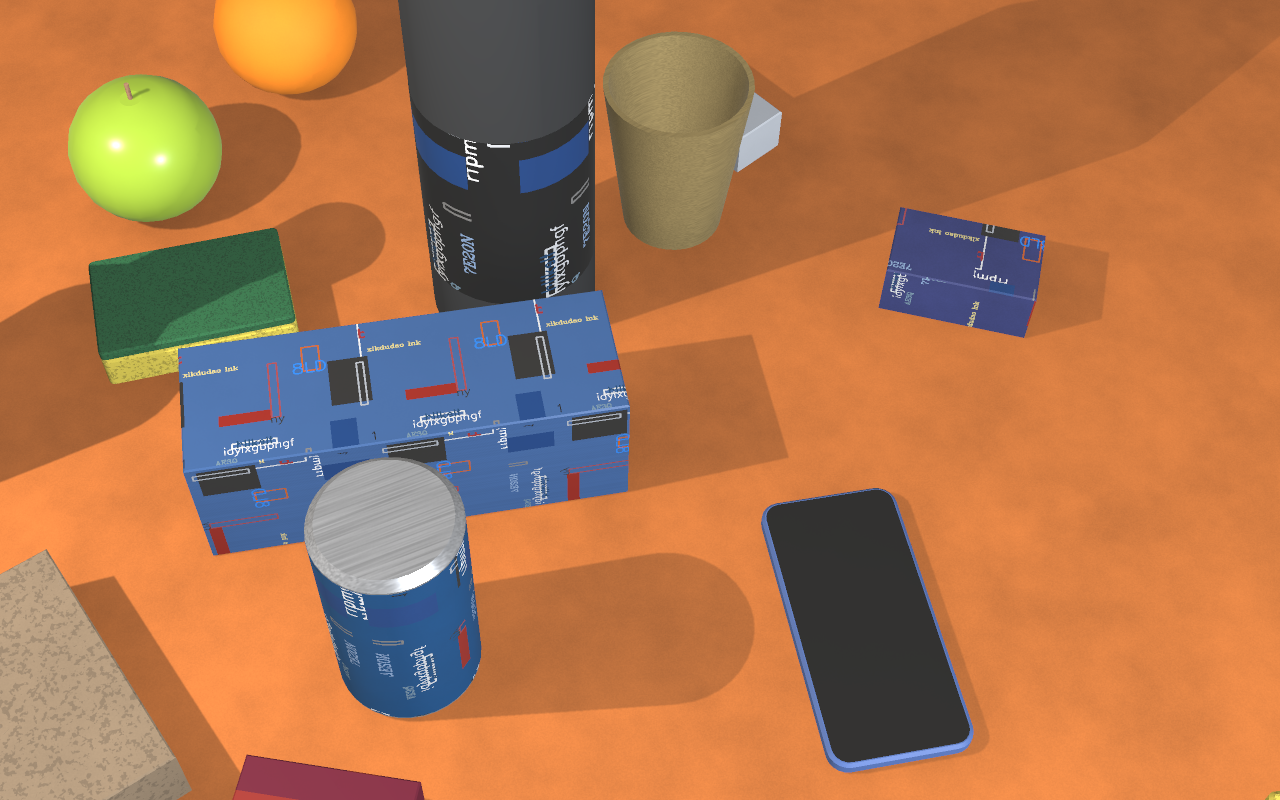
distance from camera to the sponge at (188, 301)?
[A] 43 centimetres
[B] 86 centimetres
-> [B] 86 centimetres
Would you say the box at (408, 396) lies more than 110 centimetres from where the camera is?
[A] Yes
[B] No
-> [B] No
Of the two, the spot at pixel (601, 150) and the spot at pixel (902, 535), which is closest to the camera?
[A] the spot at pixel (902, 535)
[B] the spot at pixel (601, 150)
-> [A] the spot at pixel (902, 535)
